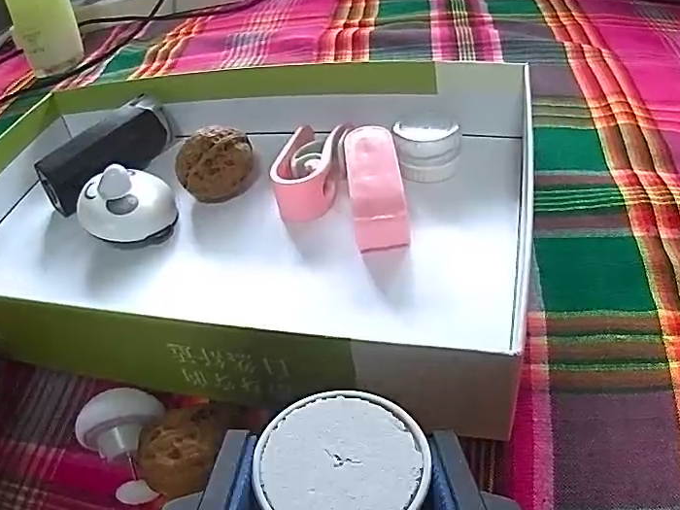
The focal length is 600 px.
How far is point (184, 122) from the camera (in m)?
0.275
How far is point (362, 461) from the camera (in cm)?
10.9
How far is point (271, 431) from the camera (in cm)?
11.5
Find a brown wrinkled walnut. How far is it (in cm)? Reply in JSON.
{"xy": [217, 162], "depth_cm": 22.2}
